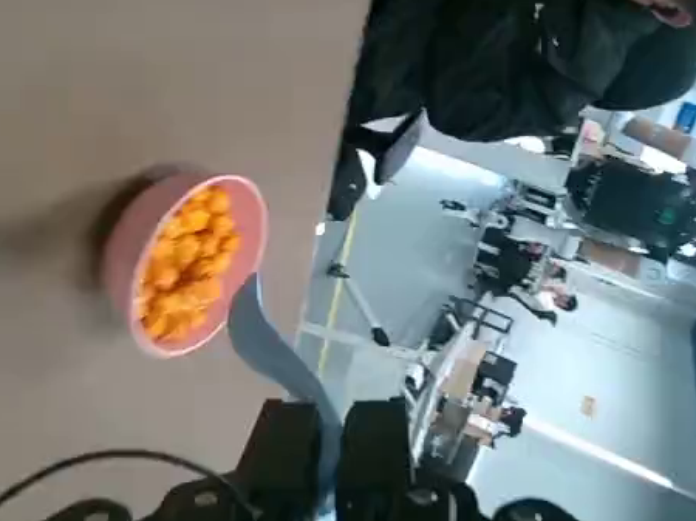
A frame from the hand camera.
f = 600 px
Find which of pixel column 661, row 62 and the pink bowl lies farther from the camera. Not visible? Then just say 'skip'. Pixel column 661, row 62.
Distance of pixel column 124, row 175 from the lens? Roughly 15.8 inches.
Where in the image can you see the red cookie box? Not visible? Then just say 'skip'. skip
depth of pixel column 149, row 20 Roughly 14.4 inches.
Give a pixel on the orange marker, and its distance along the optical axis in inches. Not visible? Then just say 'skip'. skip
